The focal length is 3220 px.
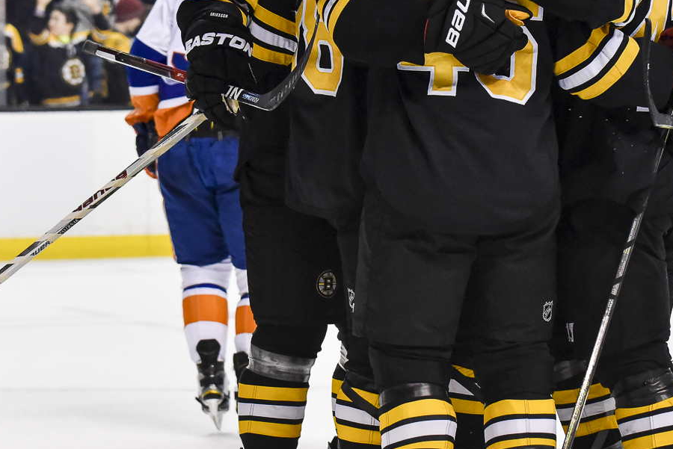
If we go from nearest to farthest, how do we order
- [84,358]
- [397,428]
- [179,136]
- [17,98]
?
[397,428] < [179,136] < [84,358] < [17,98]

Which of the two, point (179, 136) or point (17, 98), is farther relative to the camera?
point (17, 98)

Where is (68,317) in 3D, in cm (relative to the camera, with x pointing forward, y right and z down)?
(1239, -103, 36)

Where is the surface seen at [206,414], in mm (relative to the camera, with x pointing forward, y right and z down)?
(8965, -360, 528)

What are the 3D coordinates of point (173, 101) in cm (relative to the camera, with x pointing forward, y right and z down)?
(856, -43, -33)

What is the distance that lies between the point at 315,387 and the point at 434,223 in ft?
15.0

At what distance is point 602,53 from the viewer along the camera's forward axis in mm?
5297

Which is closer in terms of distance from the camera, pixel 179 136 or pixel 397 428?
pixel 397 428

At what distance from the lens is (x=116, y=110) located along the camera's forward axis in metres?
15.7

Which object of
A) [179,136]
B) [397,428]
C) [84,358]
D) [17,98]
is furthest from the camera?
[17,98]

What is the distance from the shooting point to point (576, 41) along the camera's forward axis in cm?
530

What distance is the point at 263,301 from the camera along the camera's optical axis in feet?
19.4

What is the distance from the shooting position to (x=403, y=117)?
17.2ft

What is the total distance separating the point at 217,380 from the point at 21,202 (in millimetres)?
7072

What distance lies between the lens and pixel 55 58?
51.4ft

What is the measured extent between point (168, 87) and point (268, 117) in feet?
8.59

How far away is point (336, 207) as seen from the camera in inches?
216

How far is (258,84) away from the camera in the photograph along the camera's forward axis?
596 cm

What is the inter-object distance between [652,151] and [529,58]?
478 mm

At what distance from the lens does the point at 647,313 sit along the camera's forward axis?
18.4ft

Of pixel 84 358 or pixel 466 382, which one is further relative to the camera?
pixel 84 358

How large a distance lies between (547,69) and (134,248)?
10.8 metres

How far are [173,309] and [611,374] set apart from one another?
718 centimetres
